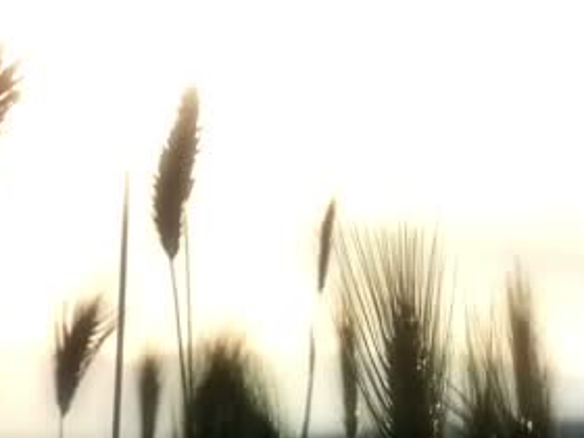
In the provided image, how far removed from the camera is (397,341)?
315 centimetres

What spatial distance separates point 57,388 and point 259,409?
1213mm

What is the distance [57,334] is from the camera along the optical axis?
4.10 metres

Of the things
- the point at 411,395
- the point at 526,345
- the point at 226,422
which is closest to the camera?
the point at 411,395

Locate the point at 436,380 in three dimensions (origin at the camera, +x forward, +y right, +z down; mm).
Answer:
(3176, 256, 286)

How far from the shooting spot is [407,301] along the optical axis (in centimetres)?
318

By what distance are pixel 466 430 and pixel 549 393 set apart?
0.26 metres

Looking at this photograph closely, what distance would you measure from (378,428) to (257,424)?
190 cm

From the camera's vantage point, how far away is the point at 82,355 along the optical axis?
4.06 meters

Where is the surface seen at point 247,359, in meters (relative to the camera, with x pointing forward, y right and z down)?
(5.26, -0.13, 0.41)

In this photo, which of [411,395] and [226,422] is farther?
[226,422]

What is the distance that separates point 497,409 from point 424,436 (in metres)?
0.33

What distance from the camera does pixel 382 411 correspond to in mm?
3201

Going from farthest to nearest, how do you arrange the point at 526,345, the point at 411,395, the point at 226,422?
1. the point at 226,422
2. the point at 526,345
3. the point at 411,395

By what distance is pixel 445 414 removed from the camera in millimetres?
3260

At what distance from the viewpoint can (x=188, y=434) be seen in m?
4.76

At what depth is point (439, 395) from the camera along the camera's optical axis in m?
3.21

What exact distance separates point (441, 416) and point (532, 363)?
0.47 metres

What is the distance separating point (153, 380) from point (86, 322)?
66.8 inches

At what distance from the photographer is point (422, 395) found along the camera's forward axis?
10.3ft

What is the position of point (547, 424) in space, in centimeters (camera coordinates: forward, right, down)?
(342, 49, 39)

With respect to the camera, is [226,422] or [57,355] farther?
[226,422]
